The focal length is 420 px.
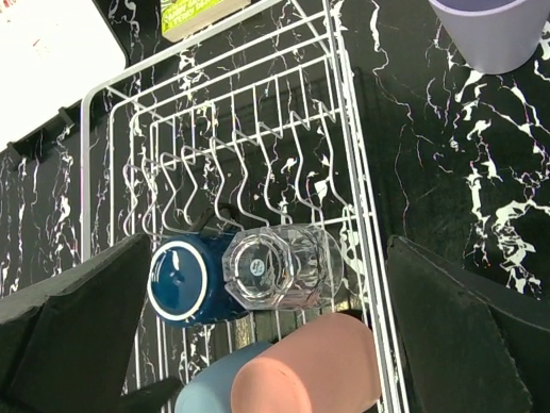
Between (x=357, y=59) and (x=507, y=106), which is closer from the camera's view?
(x=507, y=106)

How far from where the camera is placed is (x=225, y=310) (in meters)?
0.376

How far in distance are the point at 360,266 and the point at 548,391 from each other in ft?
1.128

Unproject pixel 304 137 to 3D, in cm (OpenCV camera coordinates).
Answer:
(3.2, -7.5, 45.2)

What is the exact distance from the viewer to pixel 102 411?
0.110m

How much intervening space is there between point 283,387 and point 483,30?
270mm

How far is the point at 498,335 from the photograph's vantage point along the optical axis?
0.076 meters

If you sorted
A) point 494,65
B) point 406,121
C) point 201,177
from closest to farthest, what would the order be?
point 494,65
point 406,121
point 201,177

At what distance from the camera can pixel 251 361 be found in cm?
28.2

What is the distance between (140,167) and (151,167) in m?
0.021

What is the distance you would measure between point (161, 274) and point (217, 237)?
6.1cm

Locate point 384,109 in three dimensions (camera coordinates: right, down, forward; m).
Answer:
(0.108, -0.096, 0.410)

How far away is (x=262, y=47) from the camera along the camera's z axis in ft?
1.632

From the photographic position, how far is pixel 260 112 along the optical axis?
486mm

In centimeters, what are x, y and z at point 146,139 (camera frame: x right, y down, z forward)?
(-18.1, -9.3, 57.8)

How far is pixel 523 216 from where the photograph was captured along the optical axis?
0.340m

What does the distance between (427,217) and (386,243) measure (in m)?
0.044

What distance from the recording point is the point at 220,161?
50.6 centimetres

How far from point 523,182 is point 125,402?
33.7cm

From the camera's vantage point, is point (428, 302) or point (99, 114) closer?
point (428, 302)

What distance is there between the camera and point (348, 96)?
354 mm

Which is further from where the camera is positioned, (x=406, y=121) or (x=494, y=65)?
(x=406, y=121)

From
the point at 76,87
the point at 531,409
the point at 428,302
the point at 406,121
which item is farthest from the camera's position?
the point at 76,87
